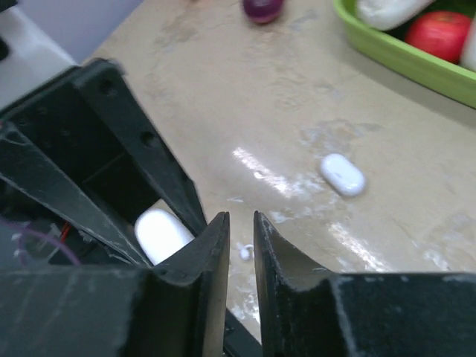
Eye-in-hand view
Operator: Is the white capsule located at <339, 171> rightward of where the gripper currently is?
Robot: yes
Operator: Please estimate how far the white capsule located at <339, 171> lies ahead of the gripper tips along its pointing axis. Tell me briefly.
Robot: Still 18.1 centimetres.
